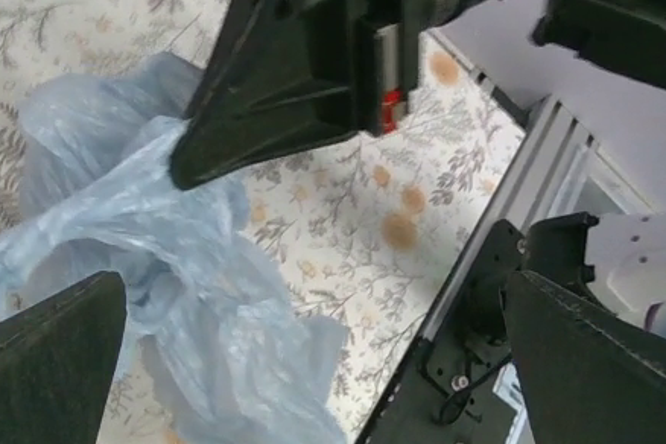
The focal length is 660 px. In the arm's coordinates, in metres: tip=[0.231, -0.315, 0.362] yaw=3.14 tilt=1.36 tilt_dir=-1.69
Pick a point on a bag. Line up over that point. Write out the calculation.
Bag: pixel (241, 359)
Where the gripper would land: (71, 432)
Offset right in the picture ~ 0.046 m
Offset up in the picture ~ 0.017 m
Picture right, in the arm's axes = (cos(yaw), sin(yaw)) = (cos(3.14), sin(3.14)) = (-1.000, 0.002)
Picture up, in the arm's axes = (-sin(yaw), cos(yaw)) = (-0.002, -1.000)
Move = offset right * picture right + offset up * picture up = 0.046 * (-1.000, 0.002) + 0.017 * (-0.002, -1.000) = (-0.046, -0.017) m
Target = tip + move = (0.231, -0.315) + (-0.046, -0.017) = (0.185, -0.332) m
Distance to move = sqrt((-0.046)**2 + (-0.017)**2) = 0.049 m
Already lined up (within 0.02 m)? 0.049 >= 0.02, so no
